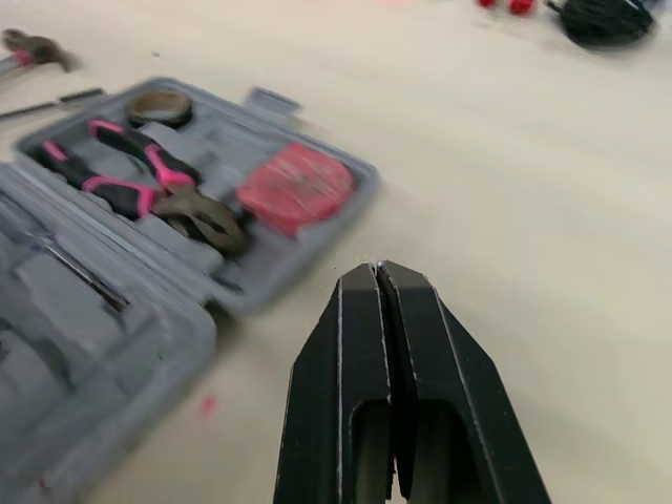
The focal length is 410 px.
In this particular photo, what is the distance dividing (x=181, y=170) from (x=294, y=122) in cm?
10.0

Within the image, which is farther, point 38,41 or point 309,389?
point 38,41

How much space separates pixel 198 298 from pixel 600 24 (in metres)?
0.443

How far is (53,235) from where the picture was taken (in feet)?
0.659

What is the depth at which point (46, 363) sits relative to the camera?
6.26 inches

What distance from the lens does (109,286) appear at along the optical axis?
184 millimetres

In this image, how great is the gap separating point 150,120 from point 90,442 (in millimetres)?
207

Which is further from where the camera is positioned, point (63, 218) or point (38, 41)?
point (38, 41)

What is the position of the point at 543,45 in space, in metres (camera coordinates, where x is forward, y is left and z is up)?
(0.423, -0.215, 0.216)

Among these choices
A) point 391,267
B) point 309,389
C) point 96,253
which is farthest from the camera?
point 96,253

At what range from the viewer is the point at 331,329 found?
0.231 ft

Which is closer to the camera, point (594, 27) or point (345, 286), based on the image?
point (345, 286)

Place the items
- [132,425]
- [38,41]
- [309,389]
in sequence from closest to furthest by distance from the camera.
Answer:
1. [309,389]
2. [132,425]
3. [38,41]

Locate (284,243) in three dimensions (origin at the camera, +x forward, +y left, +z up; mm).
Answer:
(210, 27, 5)

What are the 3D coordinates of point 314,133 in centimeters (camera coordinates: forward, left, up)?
(29.1, 1.6, 8.4)

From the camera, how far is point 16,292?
0.183m

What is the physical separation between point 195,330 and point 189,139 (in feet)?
0.479

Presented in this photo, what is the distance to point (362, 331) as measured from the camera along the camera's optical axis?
0.223 ft

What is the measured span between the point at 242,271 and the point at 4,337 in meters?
0.099

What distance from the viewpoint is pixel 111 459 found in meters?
0.139

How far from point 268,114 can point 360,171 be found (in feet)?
0.263

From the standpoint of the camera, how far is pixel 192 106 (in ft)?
0.944

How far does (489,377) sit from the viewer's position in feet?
0.205
